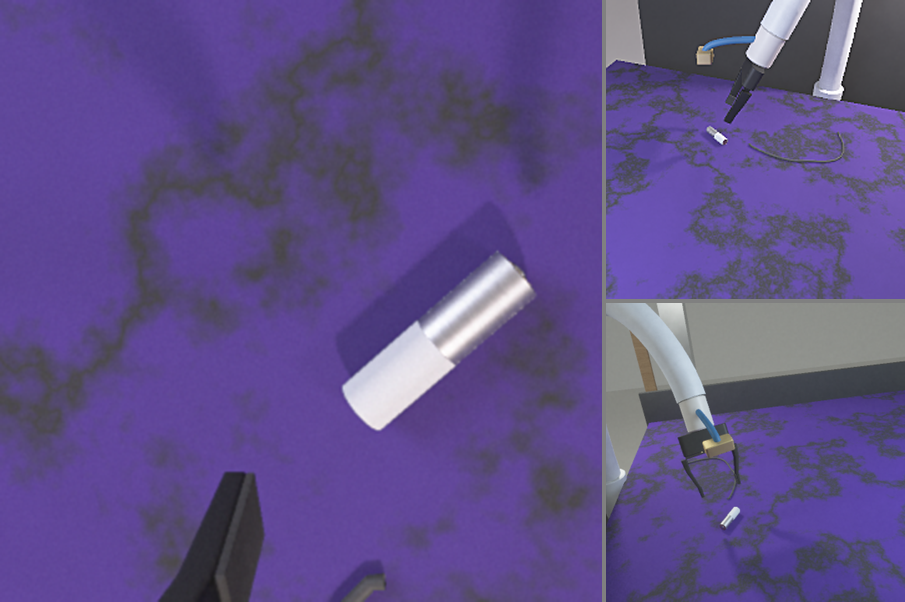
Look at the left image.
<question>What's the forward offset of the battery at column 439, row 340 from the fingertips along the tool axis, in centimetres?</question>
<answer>Roughly 6 cm.</answer>
